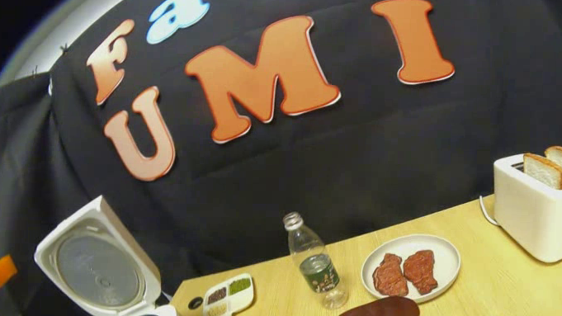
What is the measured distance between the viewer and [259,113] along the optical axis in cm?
70.6

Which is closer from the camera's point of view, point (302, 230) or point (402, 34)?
point (302, 230)

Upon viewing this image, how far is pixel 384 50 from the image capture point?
23.81 inches

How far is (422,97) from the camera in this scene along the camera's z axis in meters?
0.612

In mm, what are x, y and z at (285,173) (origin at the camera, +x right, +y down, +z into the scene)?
(14, 50, 744)

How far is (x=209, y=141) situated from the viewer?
0.764m

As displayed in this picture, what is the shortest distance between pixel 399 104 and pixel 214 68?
0.510m

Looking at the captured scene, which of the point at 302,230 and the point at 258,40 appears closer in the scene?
the point at 302,230

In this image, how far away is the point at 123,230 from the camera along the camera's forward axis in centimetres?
39.7

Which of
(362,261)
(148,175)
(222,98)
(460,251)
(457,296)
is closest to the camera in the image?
(457,296)

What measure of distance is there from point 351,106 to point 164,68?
58.3 centimetres

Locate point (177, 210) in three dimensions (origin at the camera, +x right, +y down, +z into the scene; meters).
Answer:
(-0.376, 0.189, 0.880)

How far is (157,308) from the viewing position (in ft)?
1.327

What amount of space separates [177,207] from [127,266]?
0.484 meters

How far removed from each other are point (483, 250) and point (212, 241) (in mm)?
839

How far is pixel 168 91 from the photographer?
748mm

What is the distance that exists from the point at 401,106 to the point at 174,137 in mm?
661

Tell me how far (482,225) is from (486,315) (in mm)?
293

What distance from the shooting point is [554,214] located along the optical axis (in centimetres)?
23.6

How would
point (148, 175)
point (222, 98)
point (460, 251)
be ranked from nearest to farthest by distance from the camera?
point (460, 251) < point (222, 98) < point (148, 175)

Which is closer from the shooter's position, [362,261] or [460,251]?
[460,251]

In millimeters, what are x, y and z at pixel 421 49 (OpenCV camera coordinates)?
(336, -352, 582)

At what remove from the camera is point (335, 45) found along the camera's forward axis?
0.628 m
